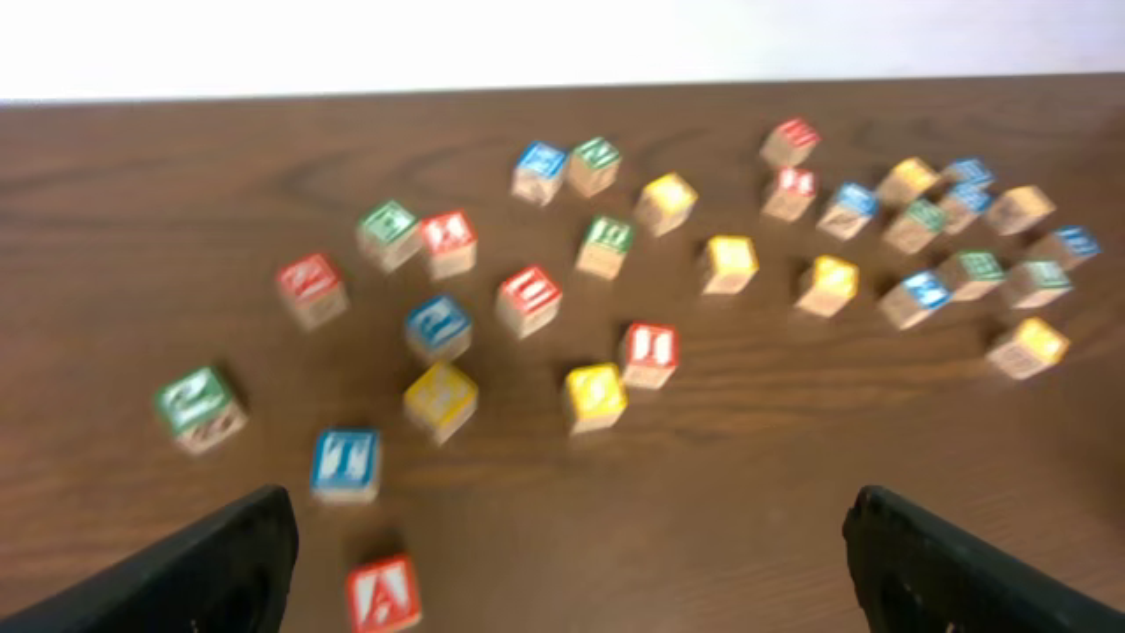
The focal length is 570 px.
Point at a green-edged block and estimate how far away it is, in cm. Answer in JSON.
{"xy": [600, 155], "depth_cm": 45.2}
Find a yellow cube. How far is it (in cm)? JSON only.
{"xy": [595, 389], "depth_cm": 34.7}
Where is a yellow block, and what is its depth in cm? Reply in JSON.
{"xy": [1037, 334], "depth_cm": 43.0}
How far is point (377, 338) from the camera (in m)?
0.373
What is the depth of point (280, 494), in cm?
9.5
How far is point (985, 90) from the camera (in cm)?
65.8
